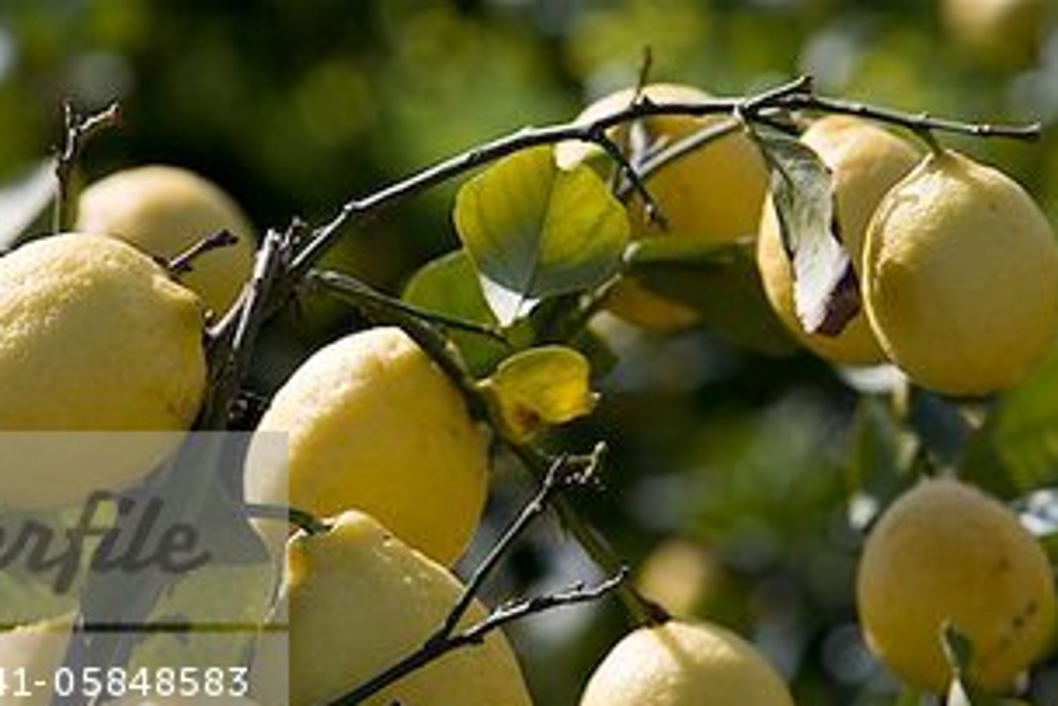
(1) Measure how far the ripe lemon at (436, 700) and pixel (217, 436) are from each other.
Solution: around 0.09 m
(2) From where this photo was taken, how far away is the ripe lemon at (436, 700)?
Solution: around 1.18 m
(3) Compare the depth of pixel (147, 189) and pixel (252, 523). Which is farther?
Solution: pixel (147, 189)
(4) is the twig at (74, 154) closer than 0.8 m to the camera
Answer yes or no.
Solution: no
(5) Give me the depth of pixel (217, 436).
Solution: around 1.20 m
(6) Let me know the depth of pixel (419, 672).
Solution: around 1.18 m
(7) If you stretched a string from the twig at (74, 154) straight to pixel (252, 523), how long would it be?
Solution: around 0.11 m
